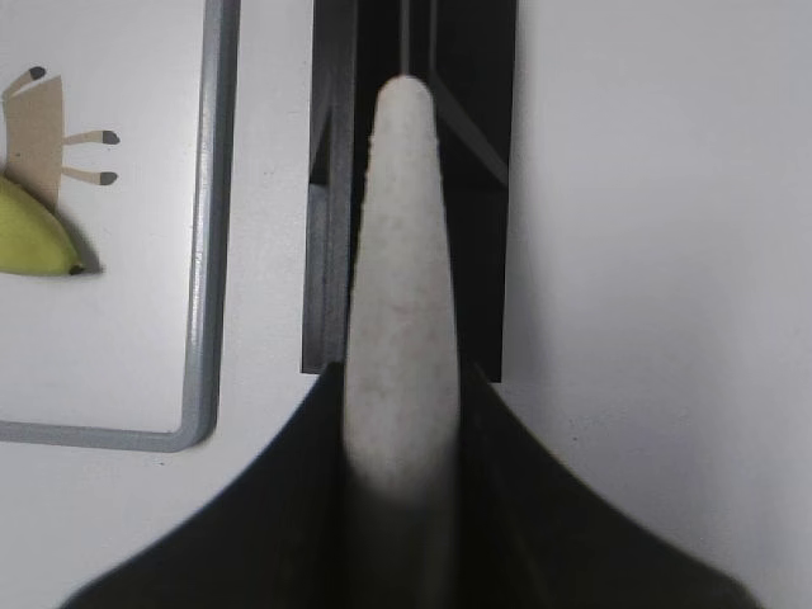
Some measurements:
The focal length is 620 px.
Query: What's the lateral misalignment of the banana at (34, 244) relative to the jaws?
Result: 129 mm left.
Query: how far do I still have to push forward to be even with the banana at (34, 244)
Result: About 114 mm.
